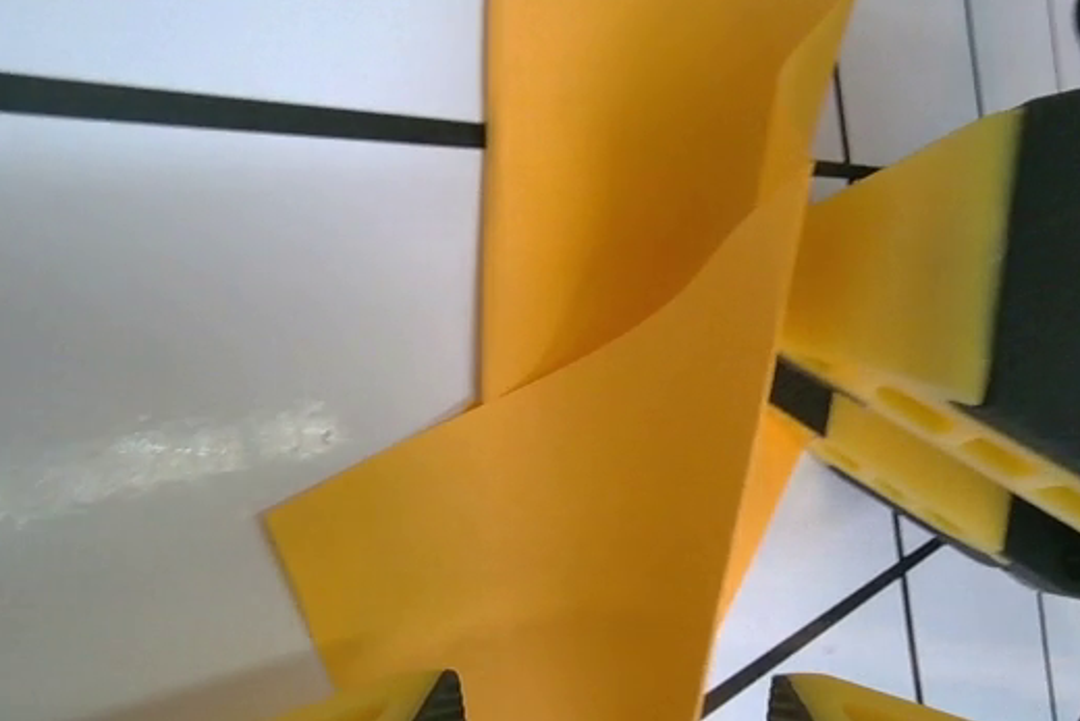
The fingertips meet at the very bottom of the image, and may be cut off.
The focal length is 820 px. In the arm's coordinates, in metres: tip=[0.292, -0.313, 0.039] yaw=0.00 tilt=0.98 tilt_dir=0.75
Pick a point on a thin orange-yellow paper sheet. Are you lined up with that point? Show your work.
Thin orange-yellow paper sheet: at (547, 549)
Where the gripper would land if lowered vertically: (480, 680)
Gap right in the image ≈ 0.008 m
Gap up in the image ≈ 0.018 m
Image right, in the arm's axes = (cos(yaw), sin(yaw)) = (cos(0.00), sin(0.00)) = (1.000, 0.000)
Image up, in the arm's axes = (-sin(yaw), cos(yaw)) = (0.000, 1.000)
Move = gap right · image right + gap up · image up = 0.008 · (1.000, 0.000) + 0.018 · (0.000, 1.000) = (0.008, 0.018) m
New position = tip + move = (0.292, -0.313) + (0.008, 0.018) = (0.300, -0.295) m
Length of the move = √(0.008² + 0.018²) = 0.01970 m
Lined up (within 0.02 m)? 0.01970 < 0.02, so yes
